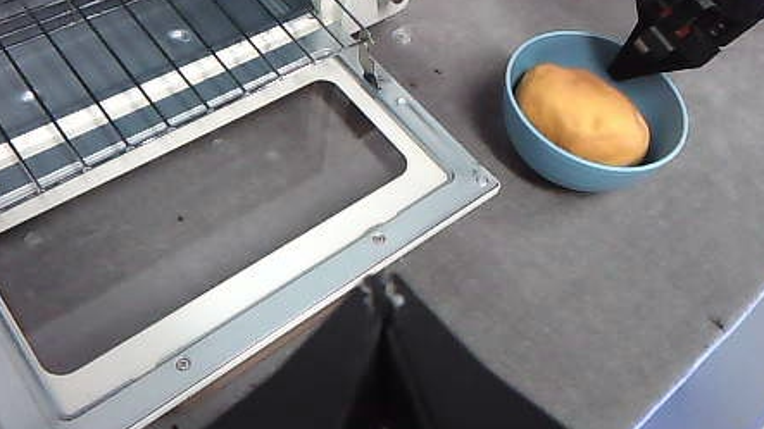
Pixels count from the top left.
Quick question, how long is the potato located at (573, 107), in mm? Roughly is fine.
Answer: around 90 mm
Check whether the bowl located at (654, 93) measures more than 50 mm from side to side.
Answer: yes
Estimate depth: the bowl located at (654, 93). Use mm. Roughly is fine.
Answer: around 520 mm
